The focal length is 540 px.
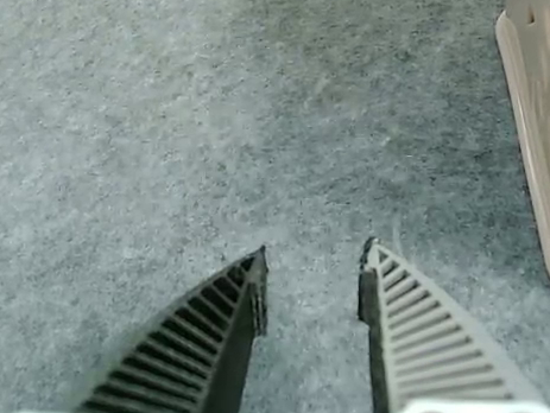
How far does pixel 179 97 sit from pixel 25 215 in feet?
0.309

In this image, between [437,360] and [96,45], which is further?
[96,45]

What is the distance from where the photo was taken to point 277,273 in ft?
0.673

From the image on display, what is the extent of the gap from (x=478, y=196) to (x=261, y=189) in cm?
8.7

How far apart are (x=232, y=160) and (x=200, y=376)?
0.156m

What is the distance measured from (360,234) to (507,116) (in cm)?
7.5

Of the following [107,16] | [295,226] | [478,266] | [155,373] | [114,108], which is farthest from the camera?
[107,16]

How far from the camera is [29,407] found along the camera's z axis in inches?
8.31

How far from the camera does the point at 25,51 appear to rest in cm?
34.4

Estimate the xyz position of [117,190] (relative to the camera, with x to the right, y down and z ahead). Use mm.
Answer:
(-74, -8, 255)

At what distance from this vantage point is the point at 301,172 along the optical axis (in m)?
0.225

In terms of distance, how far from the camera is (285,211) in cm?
21.8

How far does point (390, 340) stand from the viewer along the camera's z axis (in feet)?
0.333

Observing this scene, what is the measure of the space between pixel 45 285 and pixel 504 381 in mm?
204

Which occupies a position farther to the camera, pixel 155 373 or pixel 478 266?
pixel 478 266

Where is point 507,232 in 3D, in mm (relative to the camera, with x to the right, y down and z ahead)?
(81, 9, 184)

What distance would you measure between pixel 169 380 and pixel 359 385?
0.099 m

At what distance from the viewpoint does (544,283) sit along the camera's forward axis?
172 mm

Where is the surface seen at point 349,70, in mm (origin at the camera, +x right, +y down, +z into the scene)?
(35, -63, 246)

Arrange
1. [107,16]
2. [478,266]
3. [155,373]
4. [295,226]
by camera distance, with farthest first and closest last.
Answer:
1. [107,16]
2. [295,226]
3. [478,266]
4. [155,373]

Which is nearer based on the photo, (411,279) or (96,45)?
(411,279)

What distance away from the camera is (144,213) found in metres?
0.242

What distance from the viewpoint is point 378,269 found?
12.5 centimetres
